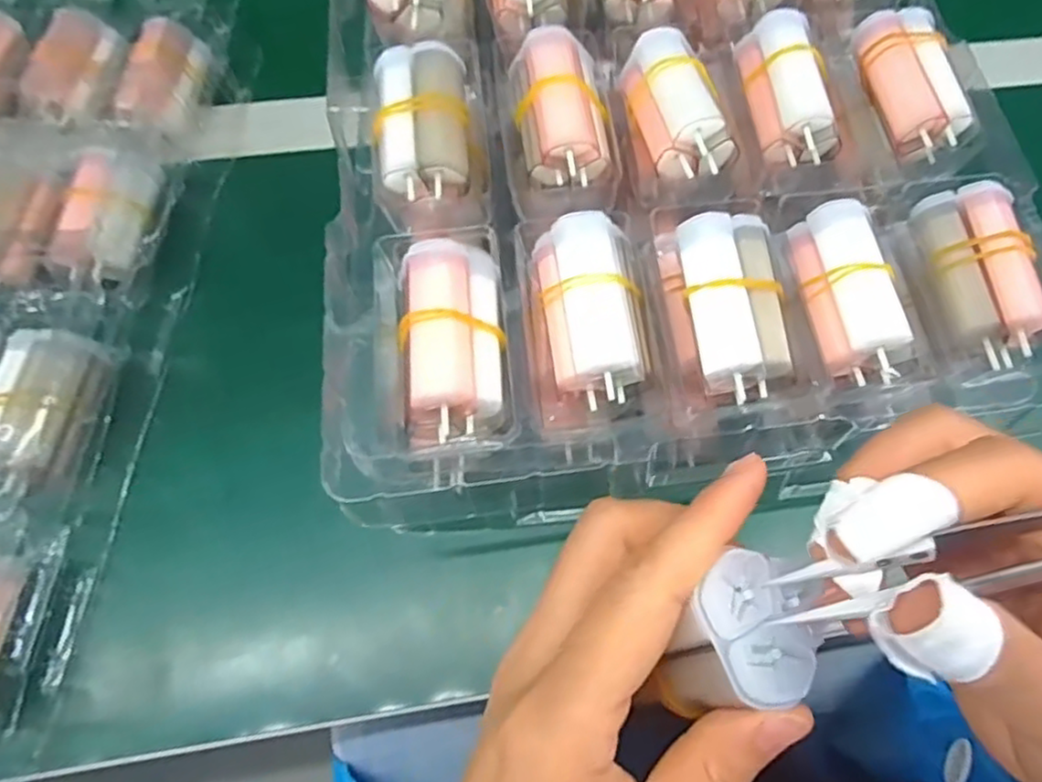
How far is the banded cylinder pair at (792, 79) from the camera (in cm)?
29.1
